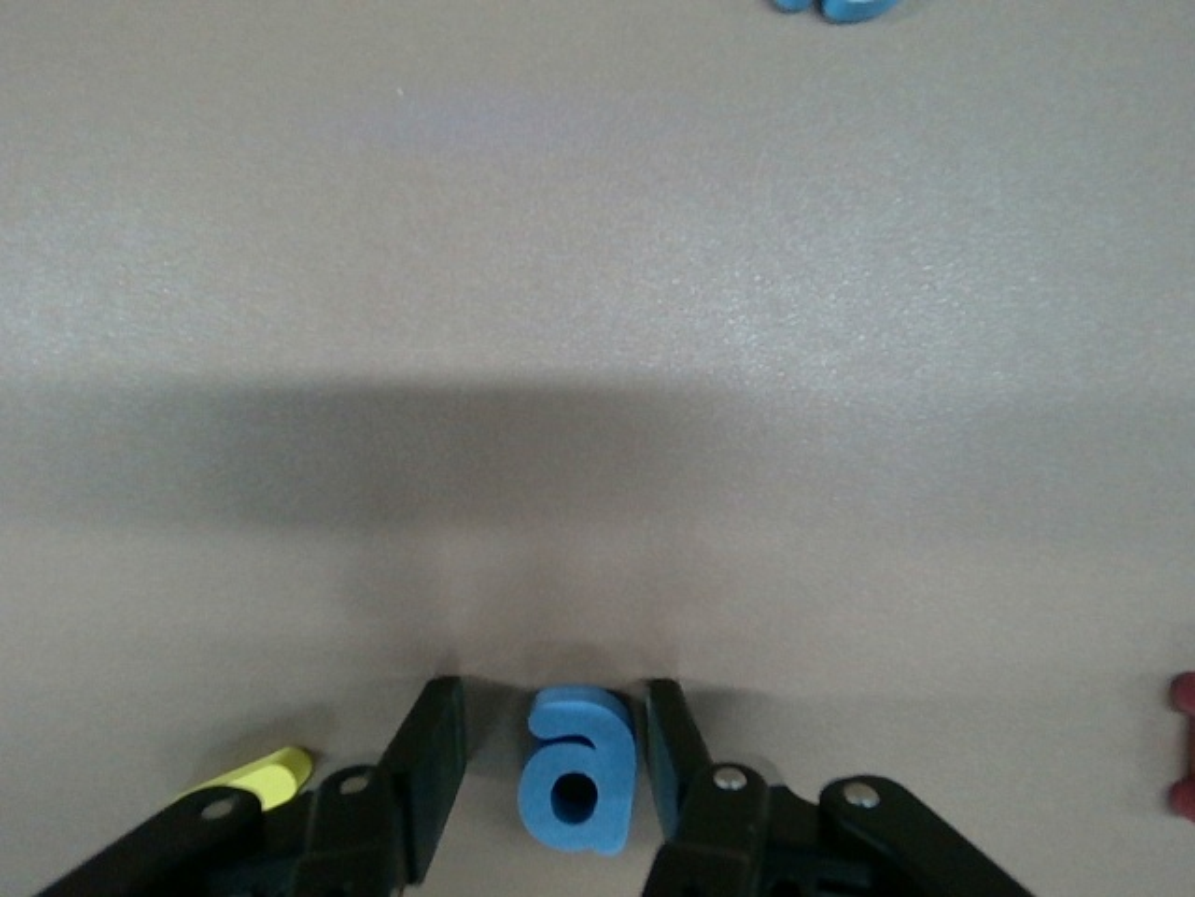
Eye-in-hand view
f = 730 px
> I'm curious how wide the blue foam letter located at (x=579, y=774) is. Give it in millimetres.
22 mm
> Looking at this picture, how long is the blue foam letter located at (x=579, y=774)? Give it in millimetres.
34 mm
